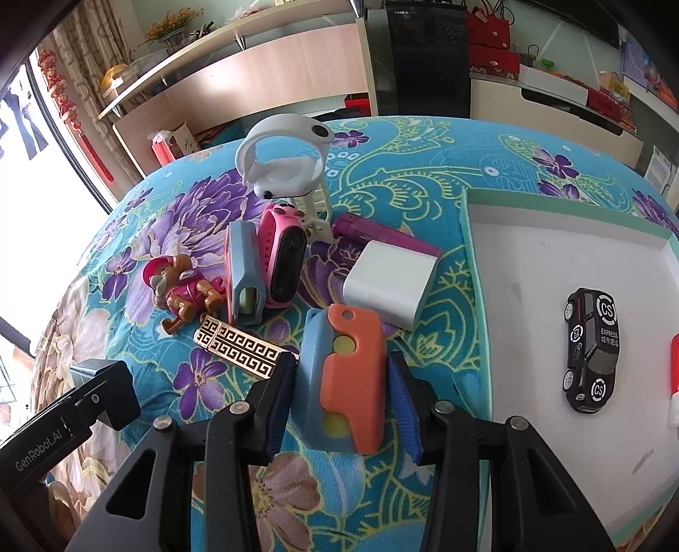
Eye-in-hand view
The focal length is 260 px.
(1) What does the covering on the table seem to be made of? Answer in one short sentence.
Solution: It seems to be made of printed fabric.
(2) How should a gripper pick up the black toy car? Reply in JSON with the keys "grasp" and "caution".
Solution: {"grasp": "Close the jaws on the two long sides of the car body and lift straight up", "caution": "Use a gentle grip, and keep the car from rolling away on its wheels"}
(3) Distance, point <489, 148> to point <526, 243>? In mm, please. No need to be exact.
Solution: 142 millimeters
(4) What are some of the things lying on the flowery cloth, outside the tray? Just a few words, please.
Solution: toy bear, pink wristband device, white block, purple stick, patterned strip
(5) Identify whichever of point <401, 109> and the white tray @ <530, 254> lies farther from the camera.
Solution: Point <401, 109>
(6) Quick one: depth of point <489, 148>? In mm, please. No need to be exact.
Solution: 219 millimeters
